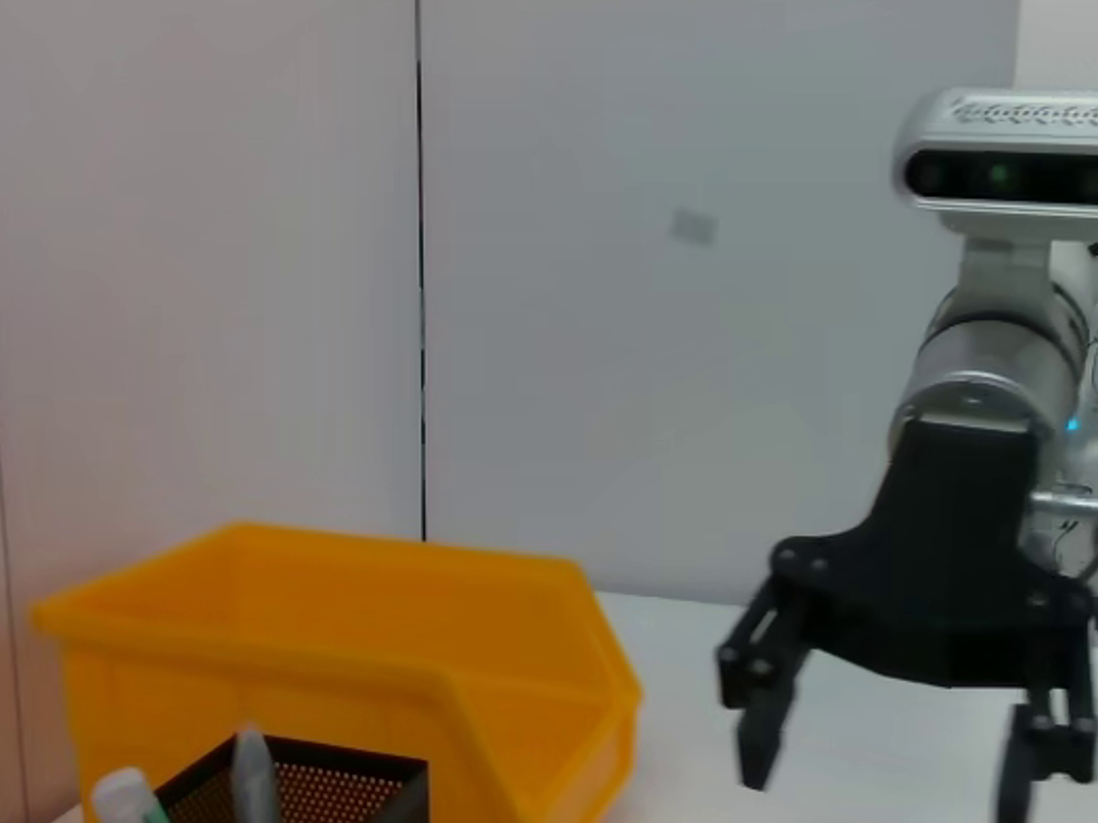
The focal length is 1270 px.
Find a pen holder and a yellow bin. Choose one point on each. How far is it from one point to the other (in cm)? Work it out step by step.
Pen holder: pixel (353, 805), depth: about 42.3 cm
Yellow bin: pixel (478, 664), depth: about 60.0 cm
Offset across the image: about 2.4 cm
Depth offset = 60.0 - 42.3 = 17.7 cm
Distance = sqrt(offset across the image^2 + depth offset^2) = sqrt(2.4^2 + 17.7^2) = 17.9 cm
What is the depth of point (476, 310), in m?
0.92
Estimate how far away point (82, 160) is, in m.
0.59
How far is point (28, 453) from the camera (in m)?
0.57
